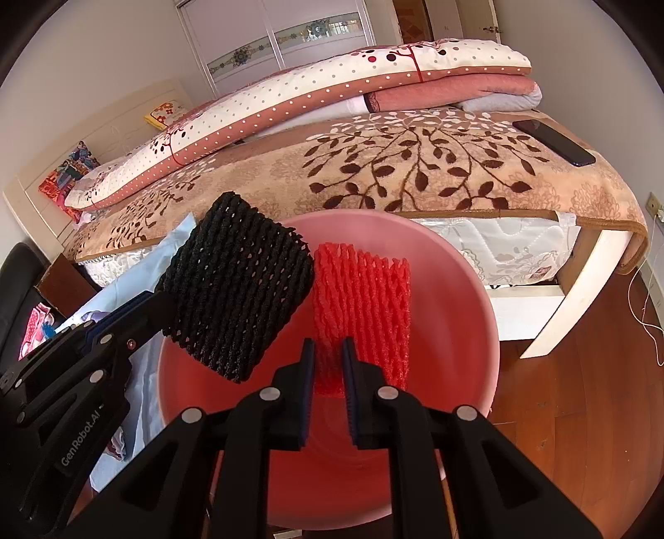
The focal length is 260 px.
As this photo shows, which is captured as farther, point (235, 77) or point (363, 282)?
point (235, 77)

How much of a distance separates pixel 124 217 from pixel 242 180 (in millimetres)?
465

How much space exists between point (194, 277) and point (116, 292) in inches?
12.06

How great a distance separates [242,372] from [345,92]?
478 mm

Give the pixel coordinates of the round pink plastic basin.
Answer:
[465,290]

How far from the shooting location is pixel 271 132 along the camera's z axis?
19.03 inches

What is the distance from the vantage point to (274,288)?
141 millimetres

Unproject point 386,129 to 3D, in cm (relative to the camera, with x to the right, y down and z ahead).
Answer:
(8.6, -23.3, 33.4)

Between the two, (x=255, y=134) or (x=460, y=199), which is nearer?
(x=460, y=199)

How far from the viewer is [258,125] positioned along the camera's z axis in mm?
452

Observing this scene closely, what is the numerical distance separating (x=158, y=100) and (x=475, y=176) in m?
2.301

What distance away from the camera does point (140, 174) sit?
582 mm

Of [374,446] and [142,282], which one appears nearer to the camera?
[374,446]

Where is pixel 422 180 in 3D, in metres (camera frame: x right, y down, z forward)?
(0.106, -0.116, 0.266)

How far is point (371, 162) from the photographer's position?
297 millimetres

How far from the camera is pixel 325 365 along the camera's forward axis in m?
0.123

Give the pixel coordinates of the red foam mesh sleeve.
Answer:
(365, 303)

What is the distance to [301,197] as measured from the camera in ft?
1.027

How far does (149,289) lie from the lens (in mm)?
277
